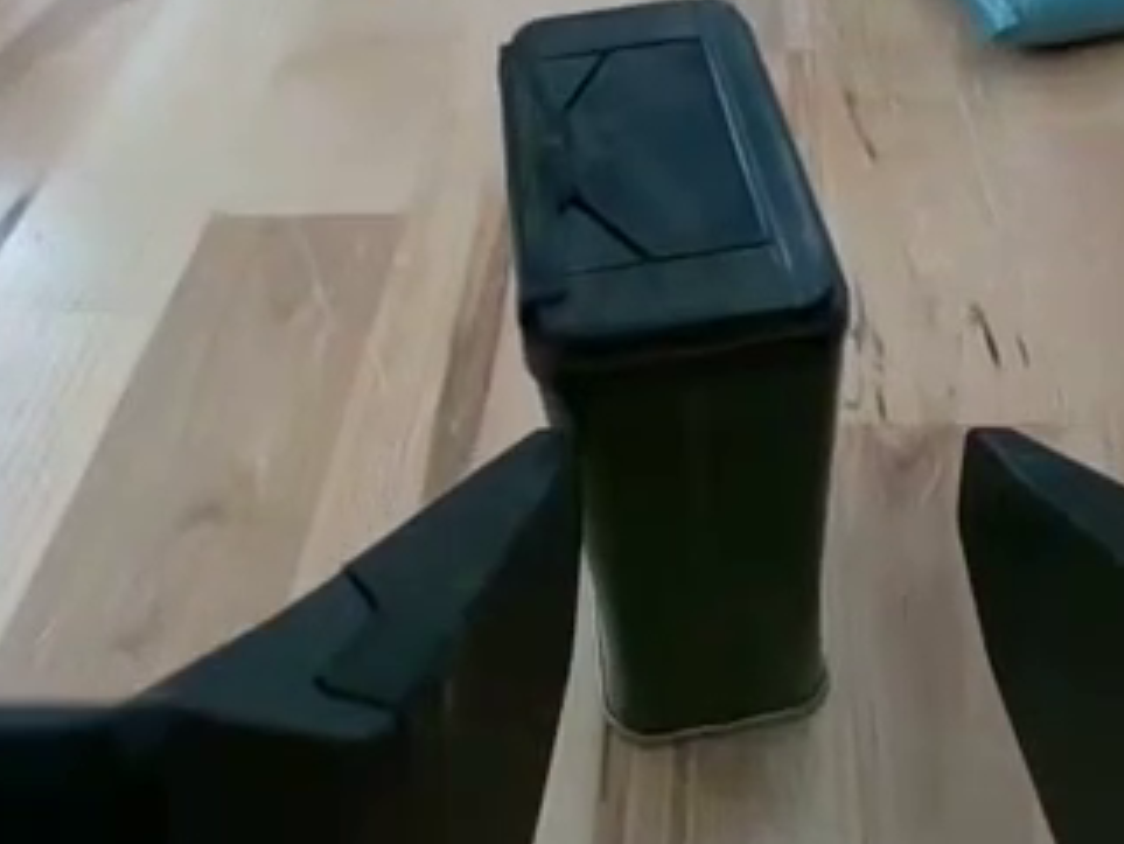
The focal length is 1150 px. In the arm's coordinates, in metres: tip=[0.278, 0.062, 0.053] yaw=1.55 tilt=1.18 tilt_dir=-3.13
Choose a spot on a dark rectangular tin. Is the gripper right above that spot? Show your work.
Dark rectangular tin: pixel (677, 372)
Where the gripper would land: (787, 803)
Error right in the picture ~ -0.008 m
Error up in the picture ~ 0.005 m
Picture right, in the arm's axes = (cos(yaw), sin(yaw)) = (cos(1.55), sin(1.55)) = (0.021, 1.000)
Picture up, in the arm's axes = (-sin(yaw), cos(yaw)) = (-1.000, 0.021)
Move = error right * picture right + error up * picture up = -0.008 * (0.021, 1.000) + 0.005 * (-1.000, 0.021) = (-0.005, -0.008) m
New position = tip + move = (0.278, 0.062) + (-0.005, -0.008) = (0.273, 0.054) m
Distance to move = sqrt((-0.005)**2 + (-0.008)**2) = 0.009 m
Lined up (within 0.02 m)? 0.009 < 0.02, so yes
